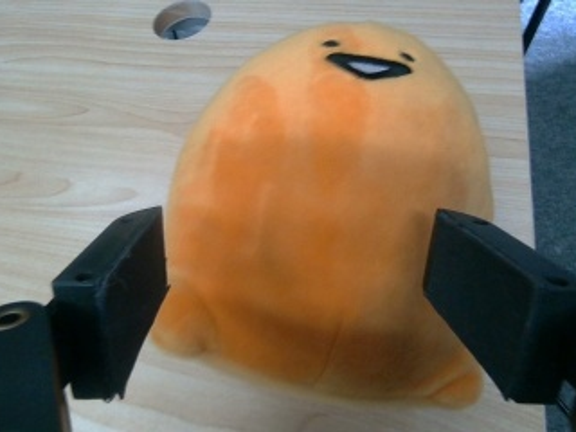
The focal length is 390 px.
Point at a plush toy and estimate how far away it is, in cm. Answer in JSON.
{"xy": [308, 225], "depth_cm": 11.1}
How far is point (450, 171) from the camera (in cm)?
11.5
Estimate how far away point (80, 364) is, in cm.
7.0
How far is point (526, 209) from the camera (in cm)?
20.4
